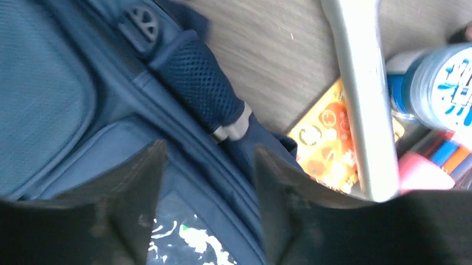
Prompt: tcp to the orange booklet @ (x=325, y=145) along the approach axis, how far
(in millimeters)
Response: 61mm

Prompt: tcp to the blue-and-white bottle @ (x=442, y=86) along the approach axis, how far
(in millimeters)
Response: 55mm

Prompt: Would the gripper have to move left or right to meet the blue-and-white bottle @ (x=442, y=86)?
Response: right

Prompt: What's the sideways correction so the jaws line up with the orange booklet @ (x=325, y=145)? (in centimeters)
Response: right: 11cm

